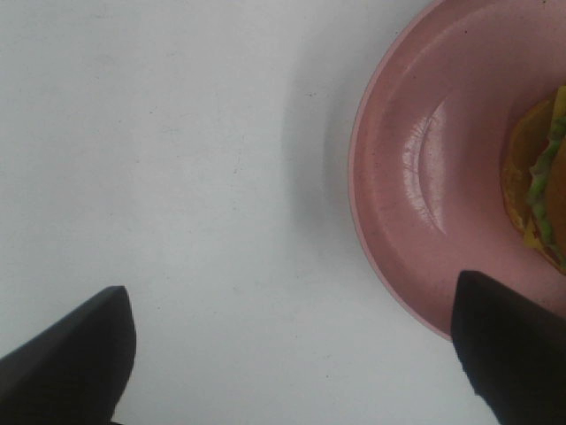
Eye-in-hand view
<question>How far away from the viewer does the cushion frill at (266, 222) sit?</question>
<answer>I'd need a view that shows the cushion frill, and this one doesn't.</answer>
<question>Where in the image do you see the round pink plate, and how far from the camera (in cm)?</question>
<answer>(416, 159), 25.3 centimeters</answer>
<question>Estimate the camera's range to the spot at (221, 27).</question>
<answer>25.6 centimeters</answer>
<question>Give the pixel coordinates of the burger.</question>
<answer>(541, 181)</answer>
<question>What's the distance to the spot at (248, 315) from the camera position?</question>
<answer>27.3 centimeters</answer>
